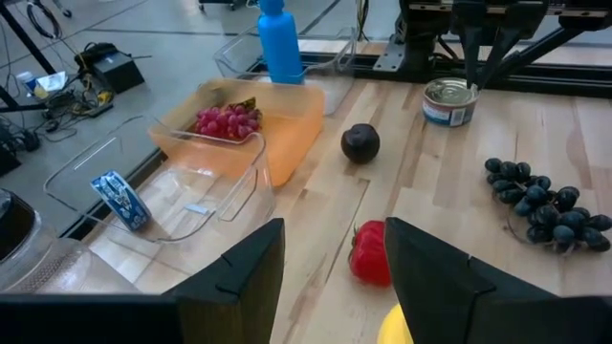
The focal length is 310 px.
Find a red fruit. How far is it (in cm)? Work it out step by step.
Pixel: (368, 263)
Opposite edges: (364, 223), (371, 283)
Size in pixels = √((371 − 364)² + (283 − 223)²) = 60 px
Actual size ≈ 6.1 cm
Distance from the camera = focal length × actual size ÷ size in pixels = 310 × 6.1 ÷ 60 = 31.5 cm
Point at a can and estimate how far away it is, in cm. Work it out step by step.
Pixel: (449, 100)
Opposite edges: (424, 97), (474, 105)
Size in pixels = √((474 − 424)² + (105 − 97)²) = 51 px
Actual size ≈ 7.8 cm
Distance from the camera = focal length × actual size ÷ size in pixels = 310 × 7.8 ÷ 51 = 47.4 cm
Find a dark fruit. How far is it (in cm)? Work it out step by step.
Pixel: (360, 142)
Opposite edges: (347, 156), (374, 129)
Size in pixels = √((374 − 347)² + (156 − 129)²) = 38 px
Actual size ≈ 5.6 cm
Distance from the camera = focal length × actual size ÷ size in pixels = 310 × 5.6 ÷ 38 = 45.7 cm
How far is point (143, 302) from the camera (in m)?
0.035
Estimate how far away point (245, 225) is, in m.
0.424
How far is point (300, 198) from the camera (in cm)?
44.4
